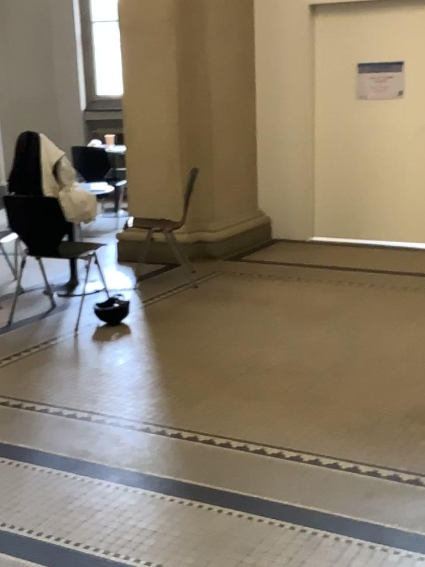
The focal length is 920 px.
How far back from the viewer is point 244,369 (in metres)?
4.72

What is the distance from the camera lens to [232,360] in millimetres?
4853

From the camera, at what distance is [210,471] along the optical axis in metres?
3.54

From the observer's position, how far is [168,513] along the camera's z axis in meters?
3.20

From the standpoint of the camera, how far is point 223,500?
329cm

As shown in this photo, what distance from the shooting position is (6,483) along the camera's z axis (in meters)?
3.47

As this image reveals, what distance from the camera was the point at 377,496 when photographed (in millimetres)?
3275
